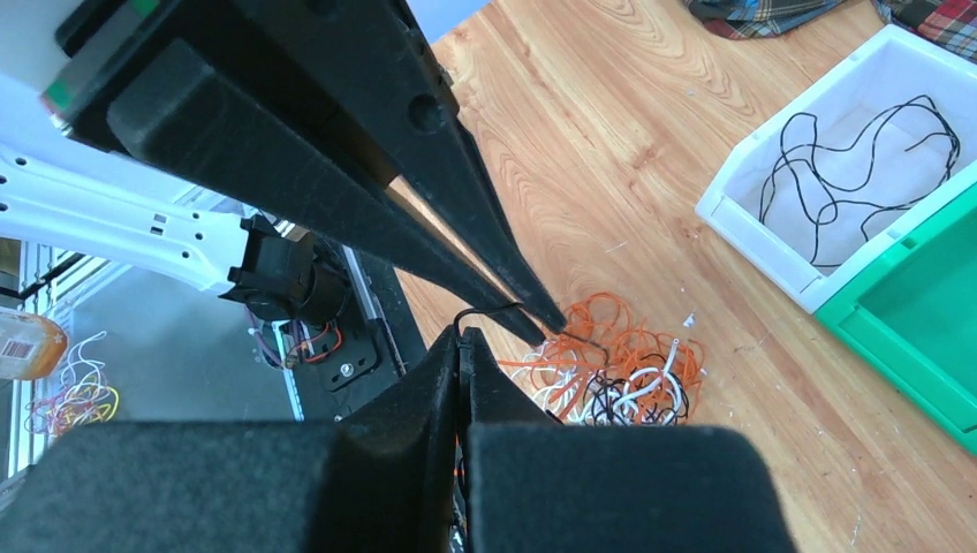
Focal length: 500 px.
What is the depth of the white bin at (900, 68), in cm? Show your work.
Actual span ≈ 12.2 cm
Edges: (801, 95), (909, 229)
Span in pixels = √((909 - 801)² + (229 - 95)²) = 172 px
Distance = focal length · actual span / span in pixels = 500 · 12.2 / 172 = 35.5 cm
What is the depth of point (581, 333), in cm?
45.0
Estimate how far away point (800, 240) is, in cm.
40.4
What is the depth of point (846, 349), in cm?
37.0
